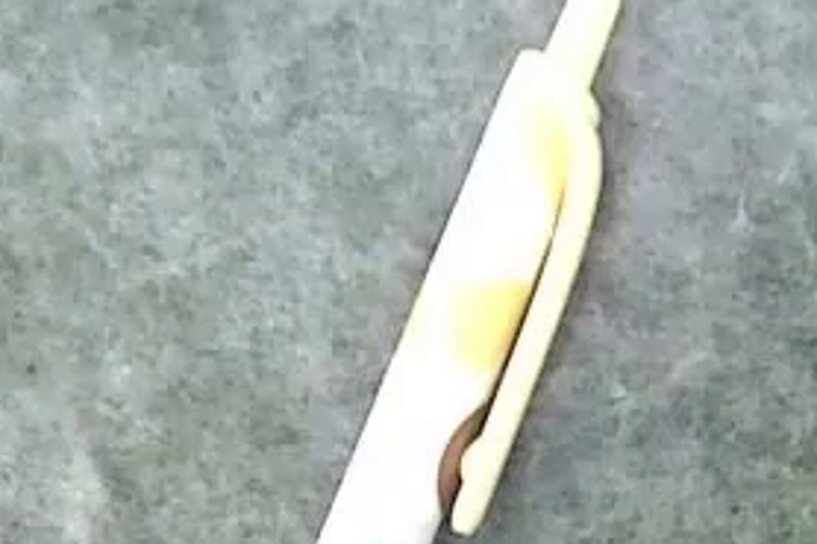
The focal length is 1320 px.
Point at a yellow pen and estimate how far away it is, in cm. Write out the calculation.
Pixel: (468, 395)
Opposite edges: (404, 332), (537, 387)
Size in the image = √((537 − 404)² + (387 − 332)²) = 144 px
True size ≈ 1.5 cm
Depth = focal length × true size ÷ size in the image = 1320 × 1.5 ÷ 144 = 13.8 cm
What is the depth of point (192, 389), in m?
0.146
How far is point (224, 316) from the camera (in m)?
0.147
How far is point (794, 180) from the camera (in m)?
0.150
